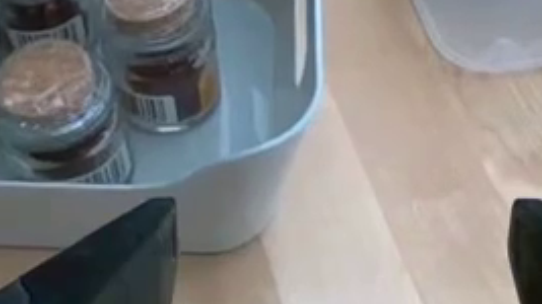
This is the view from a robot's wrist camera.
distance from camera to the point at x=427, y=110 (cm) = 27
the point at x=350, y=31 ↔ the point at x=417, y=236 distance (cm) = 10
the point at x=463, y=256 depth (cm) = 24
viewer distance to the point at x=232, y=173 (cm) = 18
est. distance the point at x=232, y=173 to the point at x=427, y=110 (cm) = 12
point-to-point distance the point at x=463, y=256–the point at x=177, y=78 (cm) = 12
